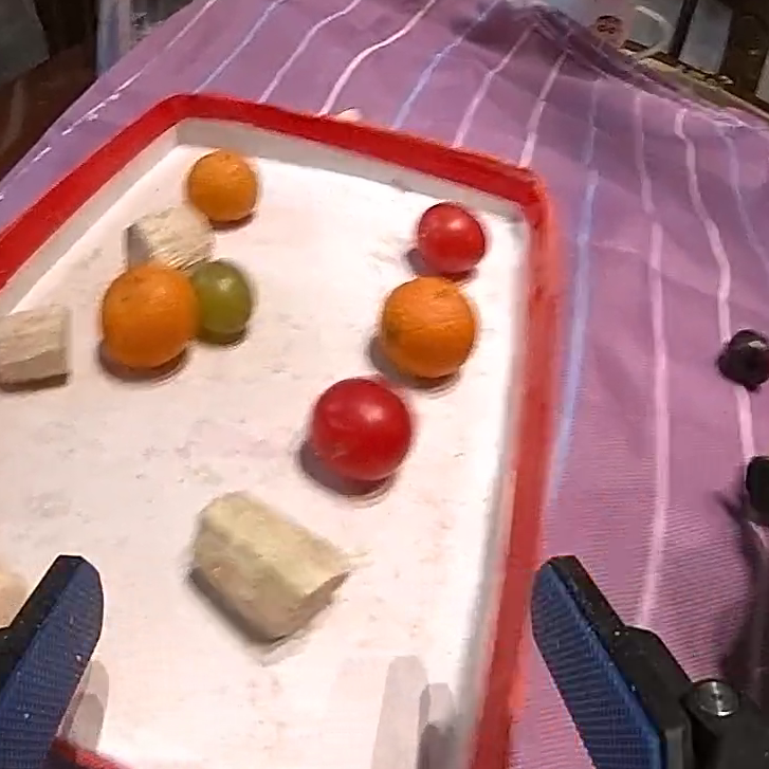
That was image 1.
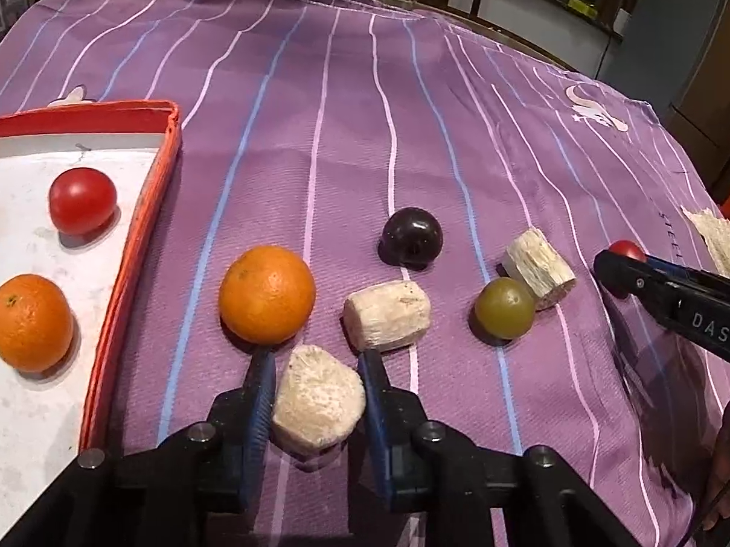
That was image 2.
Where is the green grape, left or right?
right

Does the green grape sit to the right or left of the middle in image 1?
left

